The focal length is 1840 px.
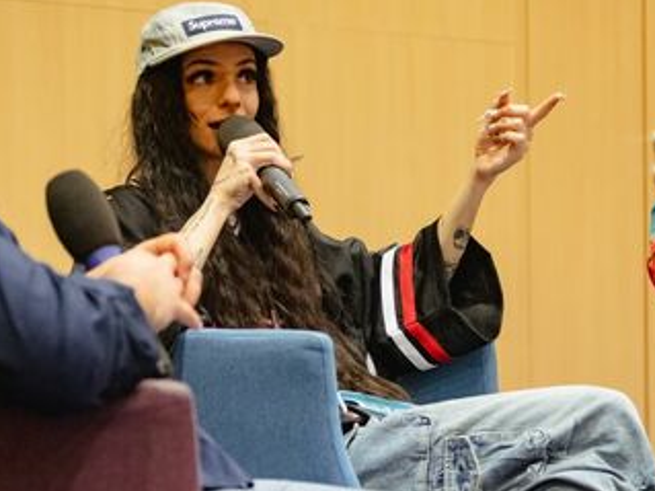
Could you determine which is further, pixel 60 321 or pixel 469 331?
pixel 469 331

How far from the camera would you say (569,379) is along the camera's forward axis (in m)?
5.44

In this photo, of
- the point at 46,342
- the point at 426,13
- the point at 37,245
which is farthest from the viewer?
the point at 426,13

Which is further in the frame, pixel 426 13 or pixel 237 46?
pixel 426 13

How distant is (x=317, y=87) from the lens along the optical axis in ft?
15.3

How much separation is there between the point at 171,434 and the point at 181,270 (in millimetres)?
266

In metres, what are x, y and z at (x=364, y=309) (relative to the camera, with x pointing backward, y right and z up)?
(-3.14, 0.06, -0.11)

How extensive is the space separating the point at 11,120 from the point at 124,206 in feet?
3.70

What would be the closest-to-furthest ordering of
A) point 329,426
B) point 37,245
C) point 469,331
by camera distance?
point 329,426
point 469,331
point 37,245

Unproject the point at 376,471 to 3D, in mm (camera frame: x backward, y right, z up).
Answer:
(-2670, 72, -329)

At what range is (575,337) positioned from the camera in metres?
5.46

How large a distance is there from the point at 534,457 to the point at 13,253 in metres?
1.18

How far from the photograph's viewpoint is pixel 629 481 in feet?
8.40

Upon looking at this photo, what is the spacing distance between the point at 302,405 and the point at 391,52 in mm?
2461

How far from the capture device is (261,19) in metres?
4.51

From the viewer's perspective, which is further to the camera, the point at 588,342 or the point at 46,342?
the point at 588,342

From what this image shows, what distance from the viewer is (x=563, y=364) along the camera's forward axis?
5.42 metres

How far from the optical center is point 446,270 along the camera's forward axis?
311 cm

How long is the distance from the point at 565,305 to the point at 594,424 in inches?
112

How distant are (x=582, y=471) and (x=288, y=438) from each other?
1.37 feet

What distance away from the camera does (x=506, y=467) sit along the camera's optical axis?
8.54 ft

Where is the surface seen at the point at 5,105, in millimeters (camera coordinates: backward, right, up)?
(-3971, -685, 296)

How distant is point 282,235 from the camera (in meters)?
3.02
